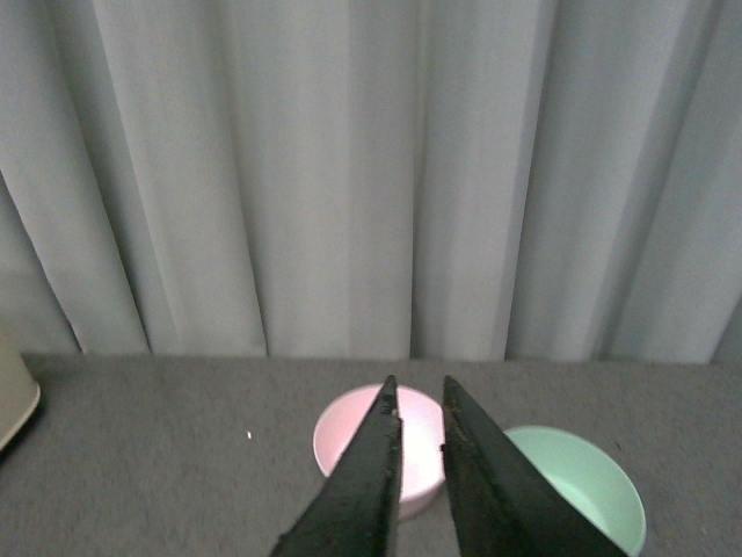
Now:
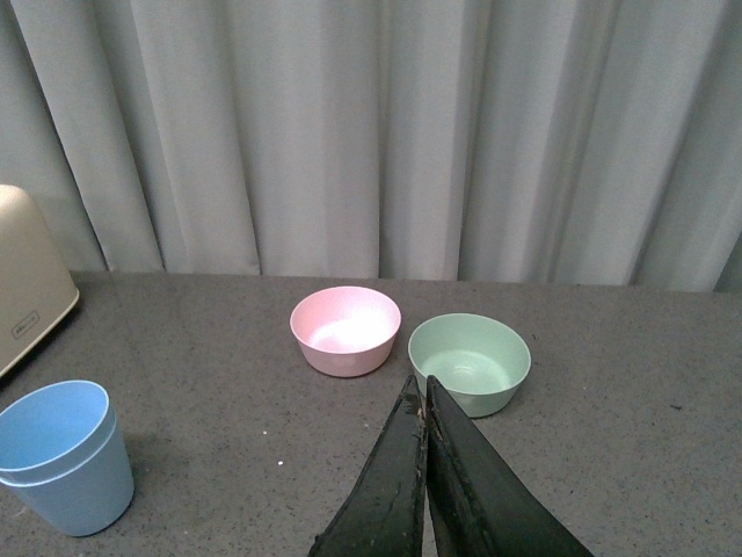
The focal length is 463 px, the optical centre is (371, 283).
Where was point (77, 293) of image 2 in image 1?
[36, 392]
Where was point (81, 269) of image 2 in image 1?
[47, 352]
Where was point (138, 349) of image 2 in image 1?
[113, 477]
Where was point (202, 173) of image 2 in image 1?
[195, 242]
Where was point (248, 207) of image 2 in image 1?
[252, 278]
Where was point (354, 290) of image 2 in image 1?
hidden
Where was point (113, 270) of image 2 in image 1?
[86, 353]
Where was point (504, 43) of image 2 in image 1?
[574, 81]
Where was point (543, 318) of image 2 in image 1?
[622, 415]
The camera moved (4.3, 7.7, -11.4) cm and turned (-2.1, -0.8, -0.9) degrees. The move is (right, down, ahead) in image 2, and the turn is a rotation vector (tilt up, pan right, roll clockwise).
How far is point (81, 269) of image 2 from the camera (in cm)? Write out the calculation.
Match in image 1: (47, 352)
Lens distortion: small
Corrected for the turn = (47, 352) rotated by (2.1, 0.8, 0.9) degrees = (57, 329)
Parallax in y = 329 − 269 = 60 px
Pixels from centre = 329 − 283 = 46 px
Depth = (focal length × move down − pixels from centre × move ahead) / parallax = (463 × 7.7 − 46 × (-11.4)) / 60 = (3565.1 − (-524.4)) / 60 = 4089.5 / 60 = 68.2 cm
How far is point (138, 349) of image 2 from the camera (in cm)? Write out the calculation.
Match in image 1: (113, 477)
Lens distortion: small
Corrected for the turn = (113, 477) rotated by (2.1, 0.8, 0.9) degrees = (122, 452)
Parallax in y = 452 − 349 = 103 px
Pixels from centre = 452 − 283 = 169 px
Depth = (focal length × move down − pixels from centre × move ahead) / parallax = (463 × 7.7 − 169 × (-11.4)) / 103 = (3565.1 − (-1926.6)) / 103 = 5491.7 / 103 = 53.3 cm
